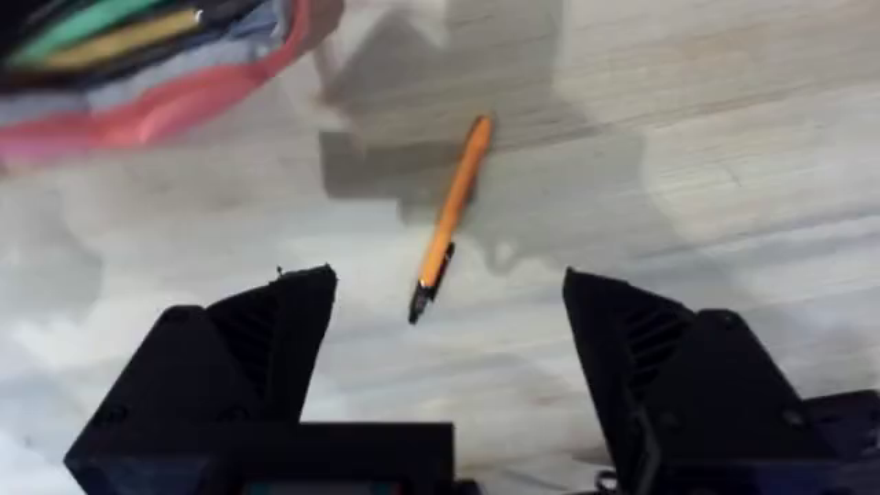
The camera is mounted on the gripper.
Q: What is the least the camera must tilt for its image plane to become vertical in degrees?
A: 61
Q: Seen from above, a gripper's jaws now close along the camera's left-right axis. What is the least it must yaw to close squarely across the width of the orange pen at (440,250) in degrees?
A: 18
